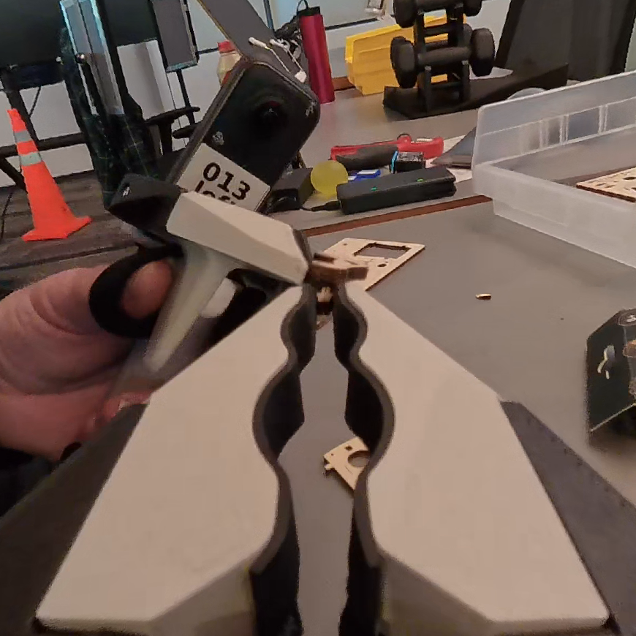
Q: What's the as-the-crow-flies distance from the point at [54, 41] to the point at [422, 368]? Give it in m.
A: 3.846 meters.
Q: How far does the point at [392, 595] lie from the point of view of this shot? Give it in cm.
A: 6.9 centimeters.
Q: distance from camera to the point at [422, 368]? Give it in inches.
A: 4.0 inches.
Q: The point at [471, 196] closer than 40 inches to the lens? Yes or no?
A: Yes.
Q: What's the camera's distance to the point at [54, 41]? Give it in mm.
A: 3329 millimeters.
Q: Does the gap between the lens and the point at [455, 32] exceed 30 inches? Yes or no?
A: Yes.
